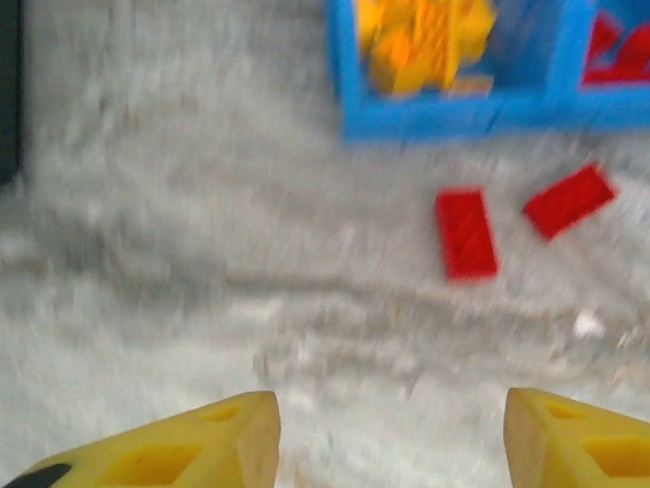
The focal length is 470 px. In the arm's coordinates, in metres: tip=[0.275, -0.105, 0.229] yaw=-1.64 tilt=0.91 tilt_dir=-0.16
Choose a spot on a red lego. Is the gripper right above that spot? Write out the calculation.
Red lego: at (462, 213)
Where the gripper would land: (350, 451)
Error right in the image: about 0.071 m
Error up in the image: about 0.150 m
Image right, in the arm's axes = (cos(yaw), sin(yaw)) = (cos(-1.64), sin(-1.64)) = (-0.069, -0.998)
Image up, in the arm's axes = (-sin(yaw), cos(yaw)) = (0.998, -0.069)
Move = error right * image right + error up * image up = 0.071 * (-0.069, -0.998) + 0.150 * (0.998, -0.069) = (0.145, -0.081) m
Goal = tip + move = (0.275, -0.105) + (0.145, -0.081) = (0.420, -0.186) m
Distance to move = sqrt(0.145^2 + (-0.081)^2) = 0.166 m
Lined up (within 0.02 m)? 0.166 >= 0.02, so no
